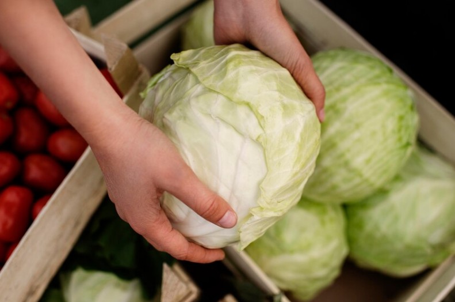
need width of the red tomato seen at x=29, y=131
Answer in mm. Roughly is fine. Digits only.
44

How far away from the viewer does the stacked cabbage seen at x=234, y=136 sit in mm? Roughly is fine. Digits only.
526

Would you mind estimating how wide the stacked cabbage seen at x=234, y=136 is in mm? Roughly is fine. Digits only.
175

Give me the depth of the red tomato seen at x=29, y=131. Answer in mm. Roughly is fine. Digits only.
744

